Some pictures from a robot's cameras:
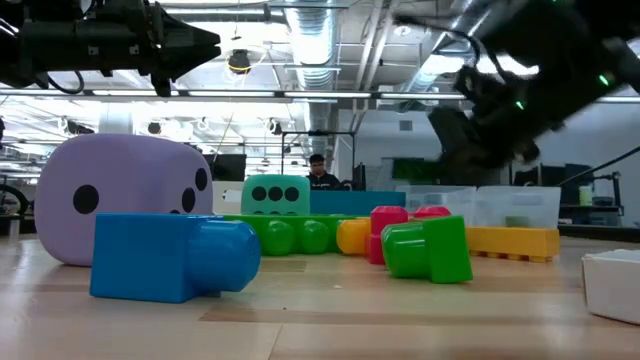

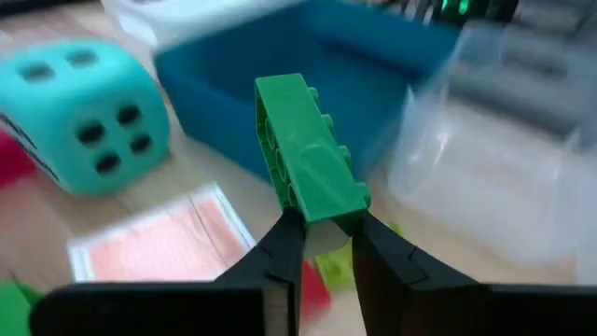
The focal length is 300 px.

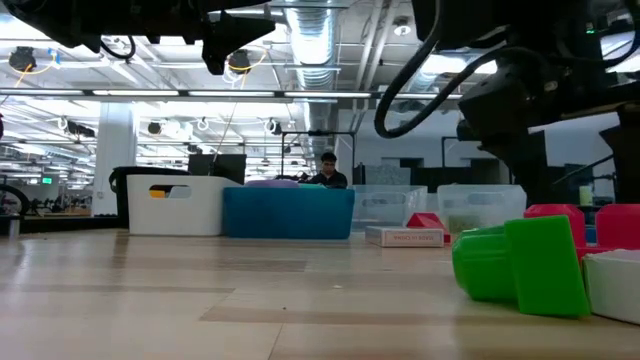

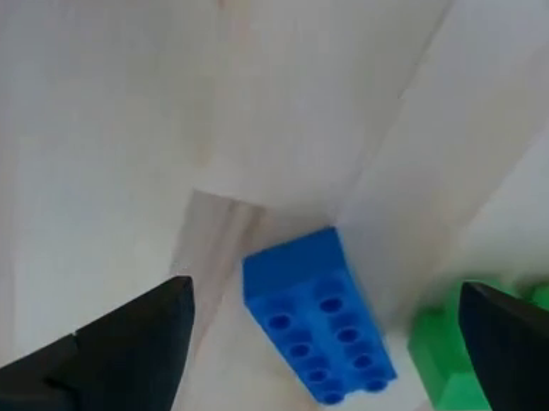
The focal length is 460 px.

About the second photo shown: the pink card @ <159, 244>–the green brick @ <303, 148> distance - 4.8 inches
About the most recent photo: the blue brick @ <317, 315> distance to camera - 5.4 inches
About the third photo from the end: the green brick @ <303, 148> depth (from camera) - 4.0 inches
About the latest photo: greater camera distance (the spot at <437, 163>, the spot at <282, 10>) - The spot at <437, 163>
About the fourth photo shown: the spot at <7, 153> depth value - 4.8 inches
